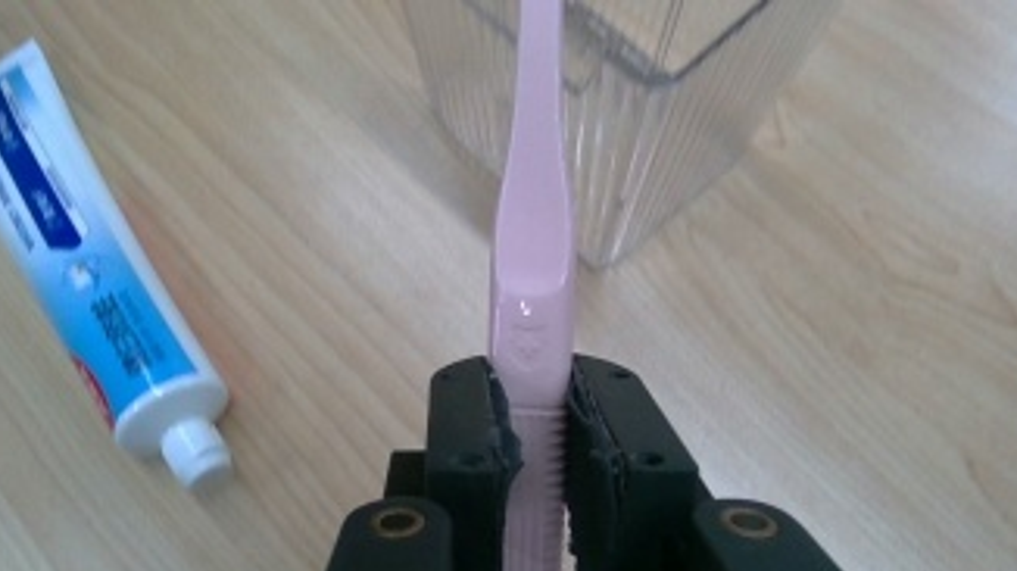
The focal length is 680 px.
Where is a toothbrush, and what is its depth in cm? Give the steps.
Location: (528, 313)
Opposite edges: (493, 373), (568, 376)
Apparent span = √((568 - 493)² + (376 - 373)²) = 75 px
Physical span ≈ 1.0 cm
Depth = focal length · physical span / apparent span = 680 · 1.0 / 75 = 9.1 cm
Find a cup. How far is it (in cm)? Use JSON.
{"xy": [637, 107], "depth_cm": 15.1}
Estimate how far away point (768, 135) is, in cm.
25.2
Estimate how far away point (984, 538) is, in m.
0.21
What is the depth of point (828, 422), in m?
0.22
